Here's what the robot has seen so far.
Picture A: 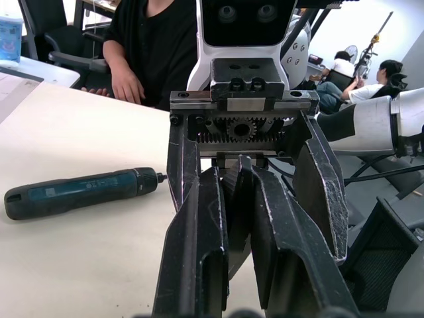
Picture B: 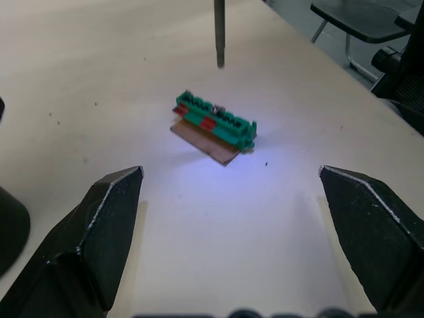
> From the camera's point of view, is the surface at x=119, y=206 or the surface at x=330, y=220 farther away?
the surface at x=330, y=220
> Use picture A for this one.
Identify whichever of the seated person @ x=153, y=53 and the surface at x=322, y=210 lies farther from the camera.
the seated person @ x=153, y=53
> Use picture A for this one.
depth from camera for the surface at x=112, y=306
9.1 inches
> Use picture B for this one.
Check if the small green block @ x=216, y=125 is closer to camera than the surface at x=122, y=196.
no
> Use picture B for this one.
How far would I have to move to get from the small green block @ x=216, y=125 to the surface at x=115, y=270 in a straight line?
3.3 inches
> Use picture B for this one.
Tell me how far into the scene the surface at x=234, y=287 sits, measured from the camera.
3.8 inches
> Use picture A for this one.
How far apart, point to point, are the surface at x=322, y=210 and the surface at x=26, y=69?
44.0 inches
